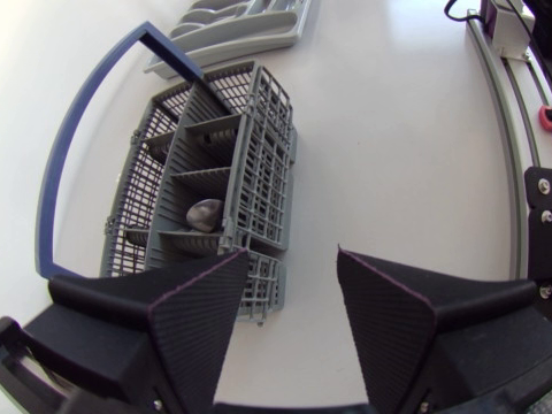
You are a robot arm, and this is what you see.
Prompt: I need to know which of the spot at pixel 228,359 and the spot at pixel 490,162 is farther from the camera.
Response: spot at pixel 228,359

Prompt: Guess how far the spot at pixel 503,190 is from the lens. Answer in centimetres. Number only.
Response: 19.0

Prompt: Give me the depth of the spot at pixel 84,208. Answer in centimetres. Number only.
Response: 49.3

